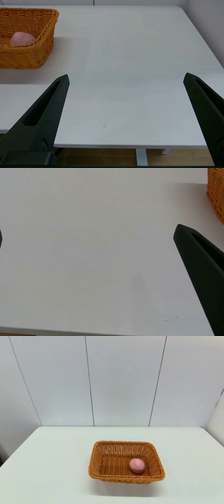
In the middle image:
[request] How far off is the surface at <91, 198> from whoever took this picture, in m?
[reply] 0.464m
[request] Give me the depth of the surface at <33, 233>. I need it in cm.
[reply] 37.3cm
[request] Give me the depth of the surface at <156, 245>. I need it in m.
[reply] 0.406m
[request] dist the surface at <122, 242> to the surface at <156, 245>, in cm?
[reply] 5.7cm
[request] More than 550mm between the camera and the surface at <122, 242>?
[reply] nope
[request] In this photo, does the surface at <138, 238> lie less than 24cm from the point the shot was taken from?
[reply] nope
